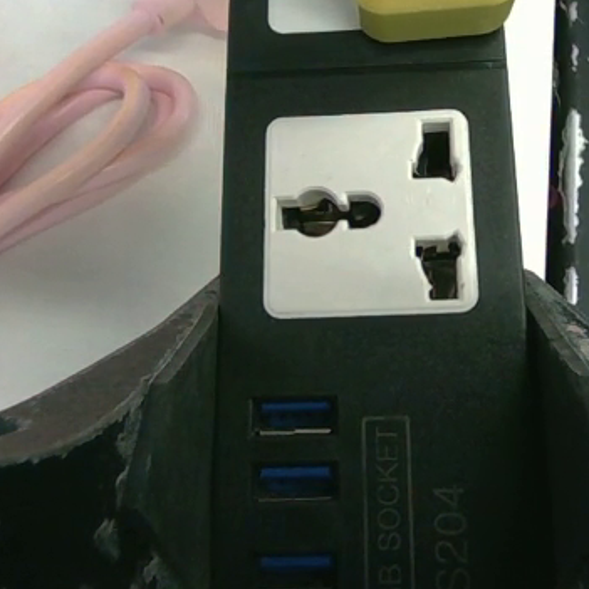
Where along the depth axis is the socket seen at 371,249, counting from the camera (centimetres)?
11.5 cm
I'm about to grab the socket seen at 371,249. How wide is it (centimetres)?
3.3 cm
